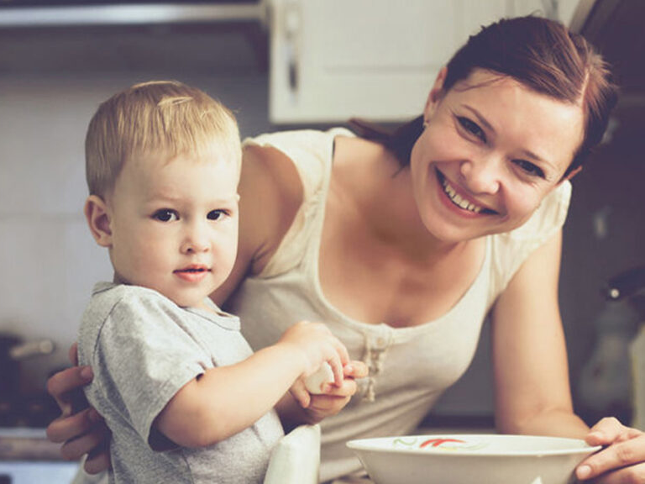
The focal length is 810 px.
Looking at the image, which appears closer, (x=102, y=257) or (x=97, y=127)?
(x=97, y=127)

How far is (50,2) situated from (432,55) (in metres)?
0.85

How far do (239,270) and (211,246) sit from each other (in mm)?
344

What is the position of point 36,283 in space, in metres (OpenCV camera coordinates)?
(-0.76, 0.11, 2.15)

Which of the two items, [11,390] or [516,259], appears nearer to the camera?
[516,259]

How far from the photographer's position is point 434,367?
3.68ft

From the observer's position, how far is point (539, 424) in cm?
108

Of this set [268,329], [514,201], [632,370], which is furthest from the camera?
[632,370]

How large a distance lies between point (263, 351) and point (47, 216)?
1596mm

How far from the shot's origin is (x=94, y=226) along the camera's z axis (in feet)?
2.52

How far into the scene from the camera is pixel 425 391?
1170 mm

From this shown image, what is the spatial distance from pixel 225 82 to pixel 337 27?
48cm

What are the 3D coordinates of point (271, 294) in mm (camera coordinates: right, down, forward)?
(-68, 71, 1091)

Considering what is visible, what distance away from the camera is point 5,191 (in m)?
2.17

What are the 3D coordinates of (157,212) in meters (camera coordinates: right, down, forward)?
(-0.15, -0.03, 0.72)

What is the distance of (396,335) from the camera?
108 cm

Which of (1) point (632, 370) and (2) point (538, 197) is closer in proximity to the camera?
(2) point (538, 197)

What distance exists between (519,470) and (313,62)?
4.23 ft

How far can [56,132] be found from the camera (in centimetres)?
217

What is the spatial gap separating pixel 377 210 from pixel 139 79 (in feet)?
4.02

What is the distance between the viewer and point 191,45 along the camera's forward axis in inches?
77.1

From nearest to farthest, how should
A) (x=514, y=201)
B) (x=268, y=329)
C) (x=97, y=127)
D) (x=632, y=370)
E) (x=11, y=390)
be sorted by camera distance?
(x=97, y=127) < (x=514, y=201) < (x=268, y=329) < (x=632, y=370) < (x=11, y=390)

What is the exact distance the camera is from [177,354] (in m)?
0.66
